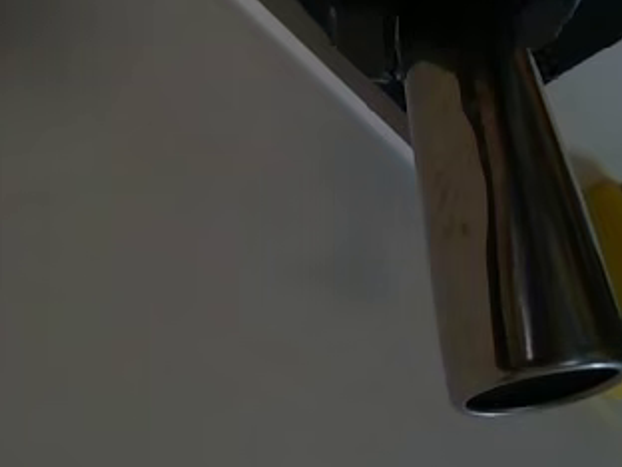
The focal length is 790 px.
[request] Pixel x=304, y=84 vs pixel x=122, y=260, which is nearer the lens?
[reply] Looks like pixel x=122, y=260.
[request] From this vantage point, how far off is pixel x=112, y=414? In centimetres, please. No need to be exact.
[reply] Close to 38 cm.
[request] Checking: how far is pixel x=14, y=242 from my camera right now? In centimetres, please. No need to be exact.
[reply] 38 cm from the camera.
[request] distance from camera to pixel x=62, y=292? In centimetres, please. No need to be exact.
[reply] Maybe 39 cm.
[request] In this picture, how far from the camera is pixel x=144, y=390? In centimetres, please. No need to be exact.
[reply] It's about 40 cm away.
[request] In the actual world, pixel x=122, y=260 is how far from pixel x=144, y=390? In centimetres, please. No need to be exact.
[reply] About 7 cm.
